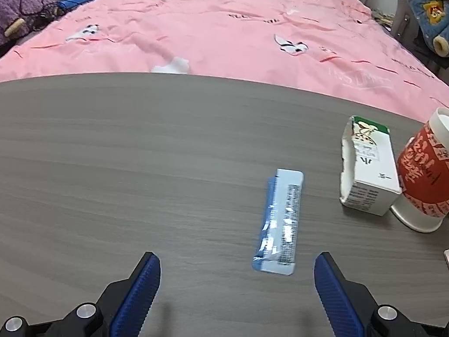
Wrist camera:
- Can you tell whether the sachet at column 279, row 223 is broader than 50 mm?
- No.
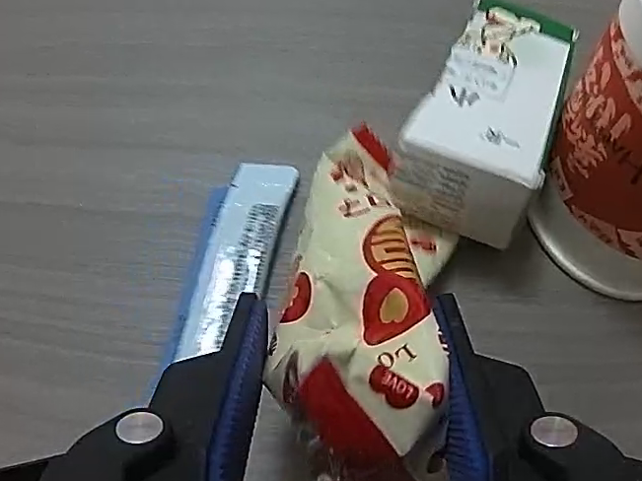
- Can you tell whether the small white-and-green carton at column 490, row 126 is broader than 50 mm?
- No.
